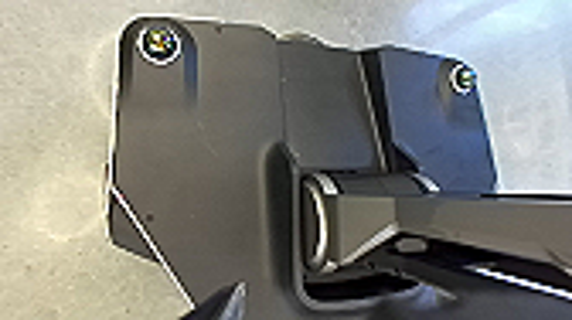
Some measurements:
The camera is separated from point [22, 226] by 24.3 inches.
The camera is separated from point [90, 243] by 25.5 inches.
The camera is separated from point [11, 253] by 24.0 inches.
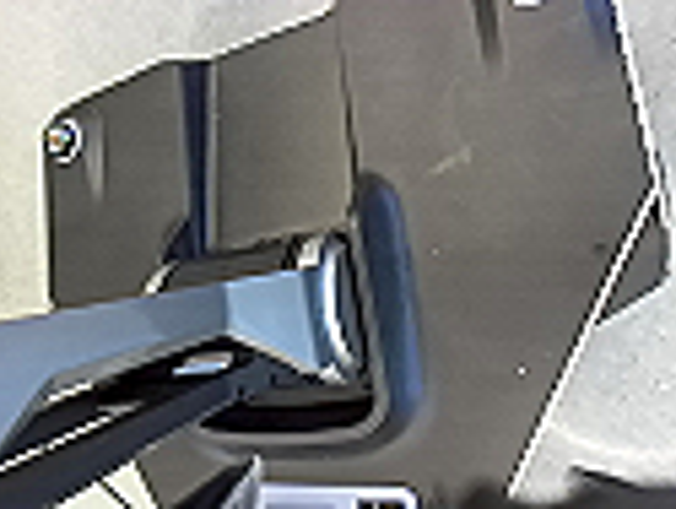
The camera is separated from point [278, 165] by 20.5 inches.
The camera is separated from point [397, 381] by 15.3 inches.
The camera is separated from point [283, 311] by 12.9 inches.
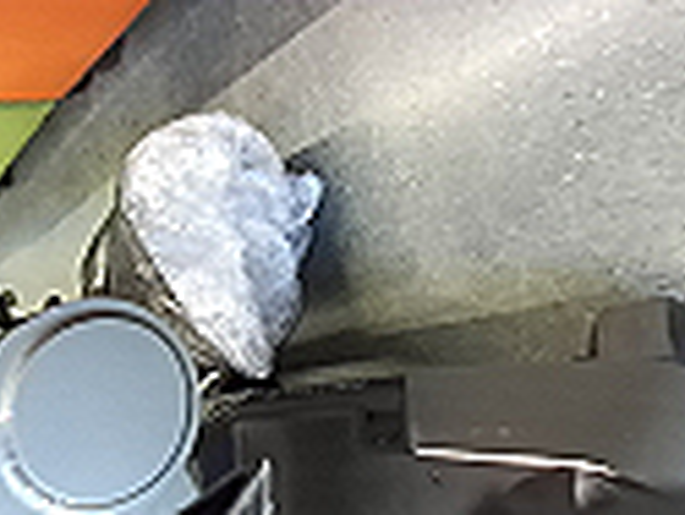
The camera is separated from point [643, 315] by 15.0 inches.
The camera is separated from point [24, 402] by 10.4 inches.
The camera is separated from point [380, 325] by 25.7 inches.
